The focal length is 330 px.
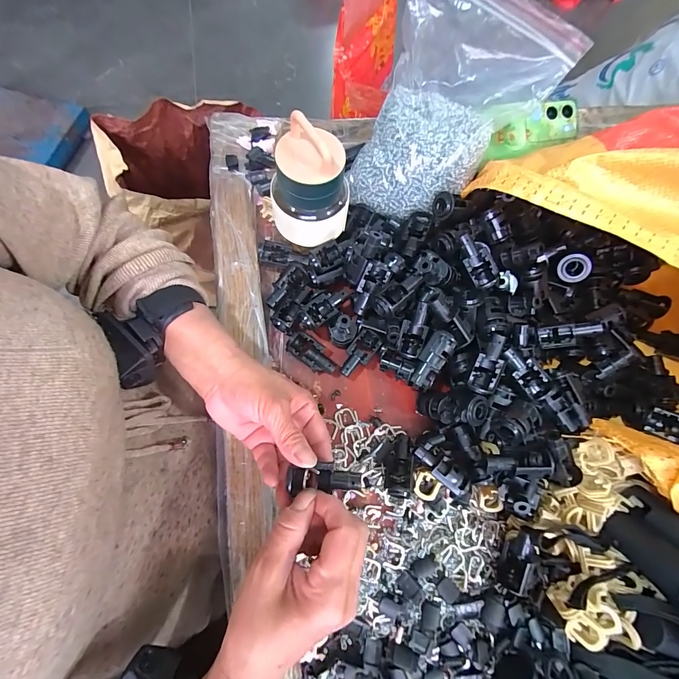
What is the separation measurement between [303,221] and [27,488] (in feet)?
0.883

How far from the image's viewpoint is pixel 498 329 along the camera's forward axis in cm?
29.8

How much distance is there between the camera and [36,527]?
16.4 cm

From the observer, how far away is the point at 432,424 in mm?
339

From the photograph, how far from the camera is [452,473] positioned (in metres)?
0.288

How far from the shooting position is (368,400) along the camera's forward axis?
1.108 ft

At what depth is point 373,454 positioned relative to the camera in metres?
0.318

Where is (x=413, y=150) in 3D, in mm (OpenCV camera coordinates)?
(71, -181, 317)

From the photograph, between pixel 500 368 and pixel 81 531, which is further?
pixel 500 368

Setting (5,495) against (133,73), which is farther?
(133,73)

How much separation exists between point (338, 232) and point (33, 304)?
0.837 feet

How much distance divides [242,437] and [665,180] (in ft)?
1.286

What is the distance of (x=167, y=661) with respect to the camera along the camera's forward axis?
0.733ft

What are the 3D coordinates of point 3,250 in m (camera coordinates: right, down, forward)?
(-0.224, -0.059, 0.221)

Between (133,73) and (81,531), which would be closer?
(81,531)

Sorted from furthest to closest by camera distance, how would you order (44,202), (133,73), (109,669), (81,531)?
(133,73) → (109,669) → (44,202) → (81,531)

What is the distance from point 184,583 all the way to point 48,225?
0.310m

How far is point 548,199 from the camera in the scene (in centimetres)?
27.5

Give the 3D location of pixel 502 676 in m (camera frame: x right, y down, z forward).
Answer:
(0.128, 0.265, 0.262)

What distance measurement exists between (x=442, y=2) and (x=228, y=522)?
1.536ft

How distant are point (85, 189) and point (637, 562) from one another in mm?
550

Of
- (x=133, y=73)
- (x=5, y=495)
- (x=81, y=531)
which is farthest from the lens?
(x=133, y=73)

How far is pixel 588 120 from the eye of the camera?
16.79 inches
